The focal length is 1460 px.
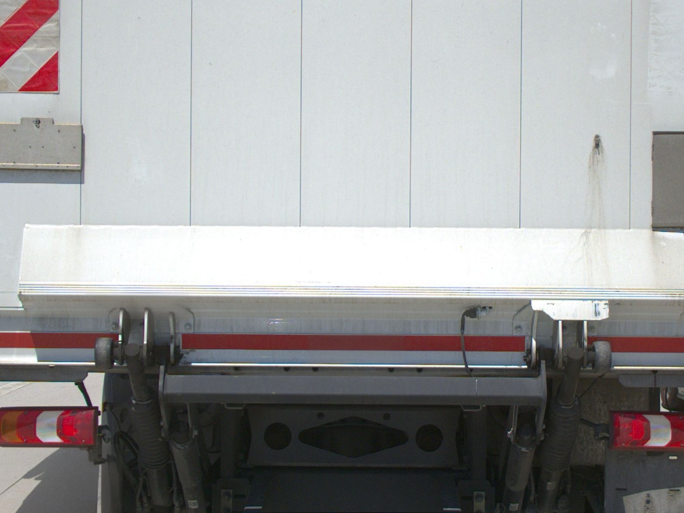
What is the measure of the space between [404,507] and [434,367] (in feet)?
2.58

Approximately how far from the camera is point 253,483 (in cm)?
528

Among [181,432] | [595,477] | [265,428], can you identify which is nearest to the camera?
[265,428]

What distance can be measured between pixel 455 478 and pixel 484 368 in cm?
44

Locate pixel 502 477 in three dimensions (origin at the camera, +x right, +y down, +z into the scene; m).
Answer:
(0.57, 0.78, 5.21)

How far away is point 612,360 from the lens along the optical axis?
15.3 ft

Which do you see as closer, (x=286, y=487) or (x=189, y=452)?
(x=286, y=487)

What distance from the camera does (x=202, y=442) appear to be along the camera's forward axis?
6.99 metres

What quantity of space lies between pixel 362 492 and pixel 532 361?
857 mm

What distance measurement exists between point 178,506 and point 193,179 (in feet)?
3.65

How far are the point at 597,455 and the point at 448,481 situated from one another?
1.80 feet

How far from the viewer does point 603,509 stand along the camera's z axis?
196 inches

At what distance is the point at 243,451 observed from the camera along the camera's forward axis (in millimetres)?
5066

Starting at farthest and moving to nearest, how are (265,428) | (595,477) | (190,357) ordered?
1. (595,477)
2. (265,428)
3. (190,357)

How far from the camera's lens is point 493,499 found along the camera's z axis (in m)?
5.09

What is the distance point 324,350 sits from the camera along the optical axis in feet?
15.3

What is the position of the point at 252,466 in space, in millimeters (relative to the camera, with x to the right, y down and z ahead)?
(-322, 750, 5267)

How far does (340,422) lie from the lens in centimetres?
514

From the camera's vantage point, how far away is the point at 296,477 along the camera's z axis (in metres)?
5.22

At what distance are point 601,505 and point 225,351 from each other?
1346mm

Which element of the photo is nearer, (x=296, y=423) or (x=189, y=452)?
(x=296, y=423)

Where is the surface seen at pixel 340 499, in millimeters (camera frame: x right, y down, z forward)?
(-4, 856, 5205)

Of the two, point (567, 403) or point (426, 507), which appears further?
point (567, 403)
